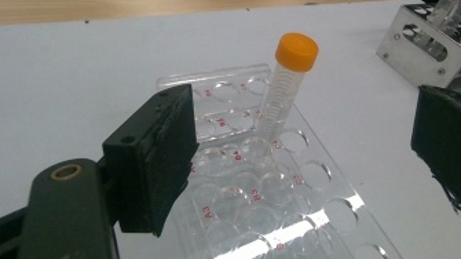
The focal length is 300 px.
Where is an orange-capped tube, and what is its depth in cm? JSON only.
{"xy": [296, 53], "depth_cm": 14.9}
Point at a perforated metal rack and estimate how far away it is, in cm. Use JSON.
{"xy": [453, 68], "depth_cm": 32.7}
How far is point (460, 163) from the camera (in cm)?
8.0
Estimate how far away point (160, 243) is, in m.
0.182
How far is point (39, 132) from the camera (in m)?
0.218
